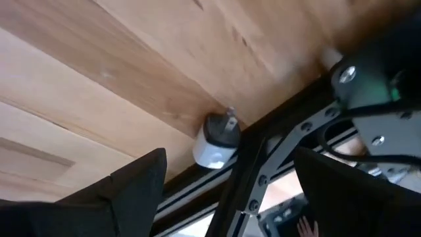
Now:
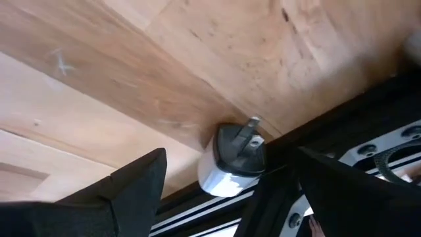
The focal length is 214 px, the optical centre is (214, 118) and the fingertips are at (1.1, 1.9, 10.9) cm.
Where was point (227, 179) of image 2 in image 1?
[214, 151]
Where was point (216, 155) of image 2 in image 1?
[206, 135]
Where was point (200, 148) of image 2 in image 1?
[193, 135]
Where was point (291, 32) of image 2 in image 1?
[249, 52]
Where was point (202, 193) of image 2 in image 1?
[196, 173]
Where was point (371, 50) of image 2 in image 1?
[301, 62]
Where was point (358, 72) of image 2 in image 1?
[296, 76]
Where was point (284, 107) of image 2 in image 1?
[250, 101]
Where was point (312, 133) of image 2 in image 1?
[271, 119]
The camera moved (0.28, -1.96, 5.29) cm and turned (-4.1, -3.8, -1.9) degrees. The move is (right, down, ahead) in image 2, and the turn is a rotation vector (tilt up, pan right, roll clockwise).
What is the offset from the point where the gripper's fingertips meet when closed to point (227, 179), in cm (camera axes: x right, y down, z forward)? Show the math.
Match in image 1: (214, 151)
Lens distortion: small
Corrected for the turn = (214, 151) rotated by (4.1, 3.8, 1.9) degrees = (227, 136)
Parallax in y = 136 - 179 = -43 px
Pixels from centre = 136 - 118 = 18 px
Depth = (focal length × move down - pixels from centre × move ahead) / parallax = (214 × (-1.96) - 18 × 5.29) / (-43) = (-419.44 - 95.22) / (-43) = -514.66 / (-43) = 12.0 cm
Right of the camera = (x - centre x) × depth / focal length = (227 - 214) × 12.0 / 214 = 0.7 cm
Down from the camera = (y - centre y) × depth / focal length = (179 - 118) × 12.0 / 214 = 3.4 cm
From the fingertips = (right, down, depth) - fingertips = (0.7, 3.4, 12.0) - (1.1, 1.9, 10.9) = (-0.4, 1.5, 1.1) cm
If I closed now, would that point be between the fingertips? no
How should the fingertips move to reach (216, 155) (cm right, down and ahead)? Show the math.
Match in image 1: (206, 135)
Lens distortion: small
Corrected for the turn = (206, 135) rotated by (4.1, 3.8, 1.9) degrees = (220, 120)
Parallax in y = 120 - 155 = -35 px
Pixels from centre = 120 - 118 = 2 px
Depth = (focal length × move down - pixels from centre × move ahead) / parallax = (214 × (-1.96) - 2 × 5.29) / (-35) = (-419.44 - 10.58) / (-35) = -430.02 / (-35) = 12.3 cm
Right of the camera = (x - centre x) × depth / focal length = (216 - 214) × 12.3 / 214 = 0.1 cm
Down from the camera = (y - centre y) × depth / focal length = (155 - 118) × 12.3 / 214 = 2.1 cm
From the fingertips = (right, down, depth) - fingertips = (0.1, 2.1, 12.3) - (1.1, 1.9, 10.9) = (-1.0, 0.2, 1.4) cm
If I closed now, would that point be between the fingertips? maybe
